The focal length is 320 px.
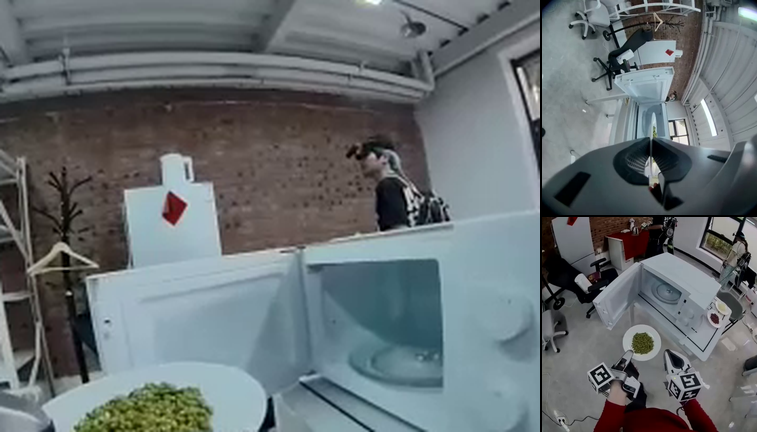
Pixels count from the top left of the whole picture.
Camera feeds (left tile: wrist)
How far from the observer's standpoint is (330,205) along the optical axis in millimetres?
2685

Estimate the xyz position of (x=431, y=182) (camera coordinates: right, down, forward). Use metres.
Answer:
(1.647, -0.380, 3.158)

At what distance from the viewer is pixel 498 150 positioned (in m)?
2.517

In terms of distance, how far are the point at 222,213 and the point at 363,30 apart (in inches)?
76.35

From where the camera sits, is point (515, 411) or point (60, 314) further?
point (60, 314)

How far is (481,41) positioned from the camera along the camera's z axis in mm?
2404

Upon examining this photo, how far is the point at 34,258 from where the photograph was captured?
70.72 inches

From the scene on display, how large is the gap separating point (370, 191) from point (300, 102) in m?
0.986

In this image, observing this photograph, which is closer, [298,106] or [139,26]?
[139,26]

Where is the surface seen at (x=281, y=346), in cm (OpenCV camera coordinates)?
(2.2, 21.0, 48.5)

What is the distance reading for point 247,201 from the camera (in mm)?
2453

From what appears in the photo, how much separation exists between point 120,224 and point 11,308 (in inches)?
37.78

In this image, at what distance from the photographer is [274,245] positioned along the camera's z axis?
2.456 meters

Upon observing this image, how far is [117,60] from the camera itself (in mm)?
1911

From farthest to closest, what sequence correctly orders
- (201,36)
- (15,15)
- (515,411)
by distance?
(201,36) → (15,15) → (515,411)

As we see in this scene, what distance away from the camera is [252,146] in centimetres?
255.4

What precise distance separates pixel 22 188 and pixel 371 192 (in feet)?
9.145
